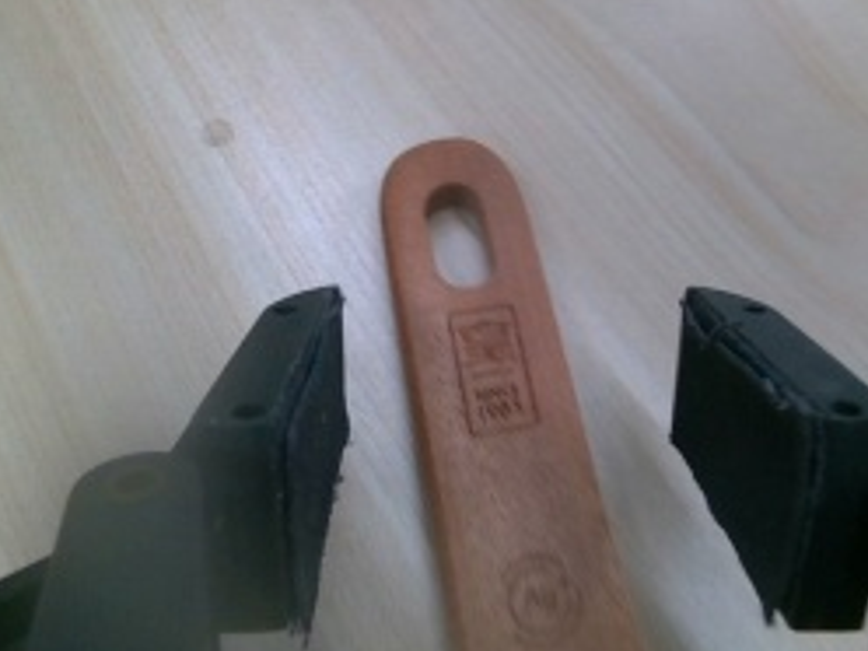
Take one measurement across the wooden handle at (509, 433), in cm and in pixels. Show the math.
True size ≈ 2.5 cm
Opposite edges: (420, 449), (579, 421)
Size in pixels = √((579 - 420)² + (449 - 421)²) = 161 px
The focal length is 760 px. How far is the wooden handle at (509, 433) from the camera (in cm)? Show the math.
Depth = focal length · true size / size in pixels = 760 · 2.5 / 161 = 11.8 cm
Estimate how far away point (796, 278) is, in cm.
13.2
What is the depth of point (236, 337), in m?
0.125
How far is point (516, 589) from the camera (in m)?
0.107
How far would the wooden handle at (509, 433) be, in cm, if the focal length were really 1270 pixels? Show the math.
Depth = focal length · true size / size in pixels = 1270 · 2.5 / 161 = 19.7 cm
